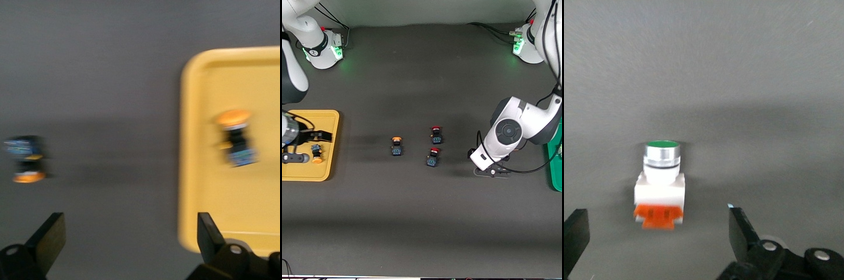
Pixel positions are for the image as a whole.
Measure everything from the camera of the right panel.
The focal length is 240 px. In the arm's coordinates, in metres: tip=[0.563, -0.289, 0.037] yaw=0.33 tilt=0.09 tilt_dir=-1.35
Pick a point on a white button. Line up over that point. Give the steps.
White button: pixel (659, 183)
Spot straight below the gripper: (661, 210)
Offset right in the picture ≈ -0.001 m
Offset up in the picture ≈ 0.021 m
Picture right, in the arm's axes = (cos(yaw), sin(yaw)) = (cos(0.33), sin(0.33)) = (0.946, 0.324)
Picture up, in the arm's axes = (-sin(yaw), cos(yaw)) = (-0.324, 0.946)
Move = offset right × picture right + offset up × picture up = -0.001 × (0.946, 0.324) + 0.021 × (-0.324, 0.946) = (-0.008, 0.020) m
Goal = tip + move = (0.563, -0.289) + (-0.008, 0.020) = (0.555, -0.269) m
Distance to move = √((-0.008)² + 0.020²) = 0.022 m
Already lined up (within 0.02 m)? 0.022 ≥ 0.02, so no
